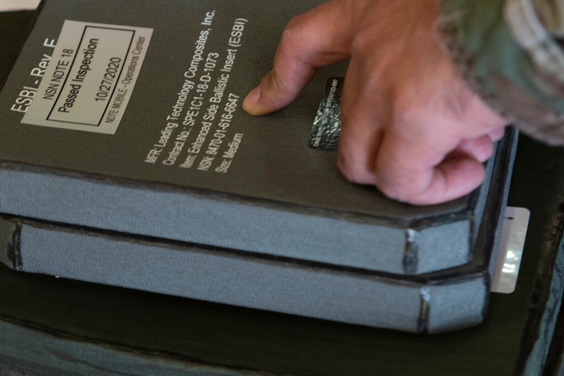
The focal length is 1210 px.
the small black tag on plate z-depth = 511mm
